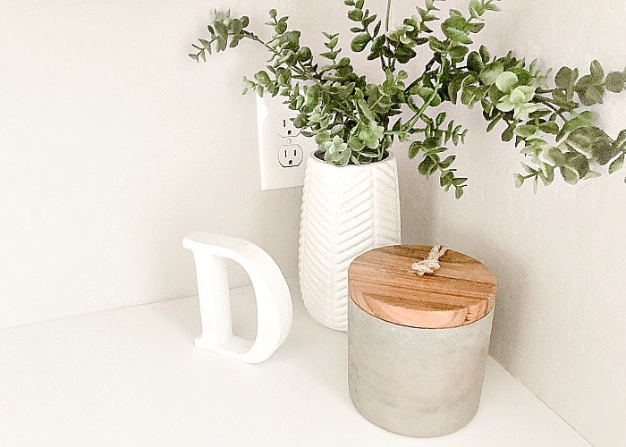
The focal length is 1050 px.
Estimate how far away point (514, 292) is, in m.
0.973
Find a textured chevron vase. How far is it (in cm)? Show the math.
Pixel: (343, 229)
Edges: (315, 318), (365, 164)
Span in pixels = sqrt((365 - 315)^2 + (318 - 164)^2) = 162 px
True span: about 15.9 cm
Depth = focal length * true span / span in pixels = 1050 * 15.9 / 162 = 103.1 cm
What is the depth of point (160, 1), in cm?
105.1
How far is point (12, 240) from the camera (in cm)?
108.3
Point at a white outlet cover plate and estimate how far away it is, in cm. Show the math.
Pixel: (276, 143)
Edges: (268, 95), (286, 187)
Span in pixels = sqrt((286 - 268)^2 + (187 - 95)^2) = 94 px
True span: about 10.3 cm
Depth = focal length * true span / span in pixels = 1050 * 10.3 / 94 = 115.1 cm
